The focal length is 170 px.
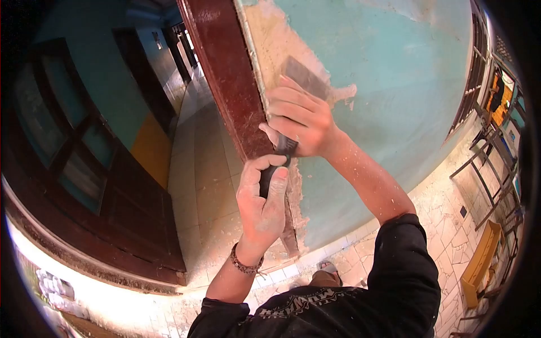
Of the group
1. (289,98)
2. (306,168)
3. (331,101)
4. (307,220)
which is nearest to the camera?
(289,98)

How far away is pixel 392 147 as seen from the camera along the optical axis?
1.634 feet

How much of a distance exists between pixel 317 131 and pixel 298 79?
81 millimetres

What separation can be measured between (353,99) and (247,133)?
0.704 feet

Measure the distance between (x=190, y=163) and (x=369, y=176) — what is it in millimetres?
1931

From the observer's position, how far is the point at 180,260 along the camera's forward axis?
3.635 ft

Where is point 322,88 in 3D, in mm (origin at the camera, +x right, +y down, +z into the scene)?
(87, -123, 245)

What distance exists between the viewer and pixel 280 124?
0.700 feet

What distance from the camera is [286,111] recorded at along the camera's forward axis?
20.3cm

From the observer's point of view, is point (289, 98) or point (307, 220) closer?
point (289, 98)

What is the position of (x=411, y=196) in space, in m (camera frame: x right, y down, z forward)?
(1.445, 0.300, 1.255)

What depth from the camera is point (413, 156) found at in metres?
0.625

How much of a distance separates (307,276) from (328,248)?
0.919 feet

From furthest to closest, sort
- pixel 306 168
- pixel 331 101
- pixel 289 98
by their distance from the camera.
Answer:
pixel 306 168 > pixel 331 101 > pixel 289 98

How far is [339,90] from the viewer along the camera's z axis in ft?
0.865

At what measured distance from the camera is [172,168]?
199.7cm

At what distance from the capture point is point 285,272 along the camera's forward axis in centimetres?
115.2

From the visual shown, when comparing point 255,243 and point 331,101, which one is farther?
point 331,101

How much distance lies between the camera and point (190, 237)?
1.301 m

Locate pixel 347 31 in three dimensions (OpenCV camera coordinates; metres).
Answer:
(0.125, -0.208, 0.185)

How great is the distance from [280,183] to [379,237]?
23.5 centimetres

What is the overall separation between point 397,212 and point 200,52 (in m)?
0.390
